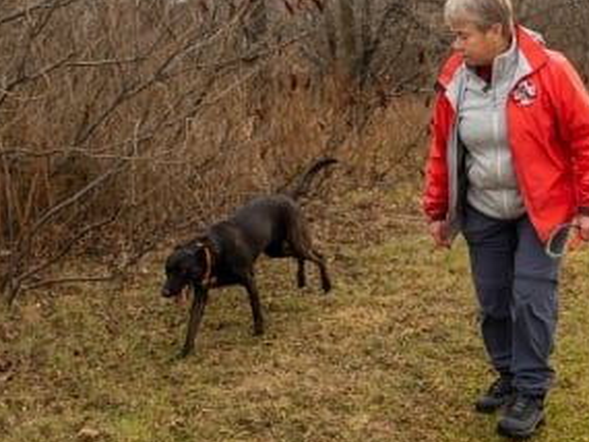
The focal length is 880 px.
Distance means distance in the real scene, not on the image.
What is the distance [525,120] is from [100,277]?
318 cm

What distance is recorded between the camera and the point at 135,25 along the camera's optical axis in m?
5.79

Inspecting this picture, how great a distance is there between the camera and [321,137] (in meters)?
8.15

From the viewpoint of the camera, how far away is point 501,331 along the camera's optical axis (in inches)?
138

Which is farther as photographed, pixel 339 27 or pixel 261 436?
pixel 339 27

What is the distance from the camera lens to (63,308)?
16.5ft

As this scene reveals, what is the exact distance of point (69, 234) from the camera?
590 cm

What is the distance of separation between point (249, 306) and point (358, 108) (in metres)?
4.16

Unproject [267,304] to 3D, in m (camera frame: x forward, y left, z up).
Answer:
(5.16, 0.15, -0.49)

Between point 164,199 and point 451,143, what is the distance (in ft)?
11.3

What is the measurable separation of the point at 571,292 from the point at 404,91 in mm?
4962

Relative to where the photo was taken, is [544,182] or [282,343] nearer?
[544,182]

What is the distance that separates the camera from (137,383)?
13.3 feet

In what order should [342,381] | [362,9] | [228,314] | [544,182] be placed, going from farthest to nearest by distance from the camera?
[362,9] > [228,314] > [342,381] > [544,182]

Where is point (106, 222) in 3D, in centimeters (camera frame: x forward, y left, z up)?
(557, 116, -1)

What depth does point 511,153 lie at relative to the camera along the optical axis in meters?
3.05

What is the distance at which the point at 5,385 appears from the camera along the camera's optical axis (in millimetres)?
4046

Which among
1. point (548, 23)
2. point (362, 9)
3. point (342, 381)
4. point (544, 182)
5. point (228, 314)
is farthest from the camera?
point (548, 23)

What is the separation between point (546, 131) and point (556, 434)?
1.23 metres

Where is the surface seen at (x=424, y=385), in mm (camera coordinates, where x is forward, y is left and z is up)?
(3920, -587, -741)

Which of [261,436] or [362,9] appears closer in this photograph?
[261,436]

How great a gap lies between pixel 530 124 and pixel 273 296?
2635 mm

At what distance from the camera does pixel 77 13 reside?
5.71 meters
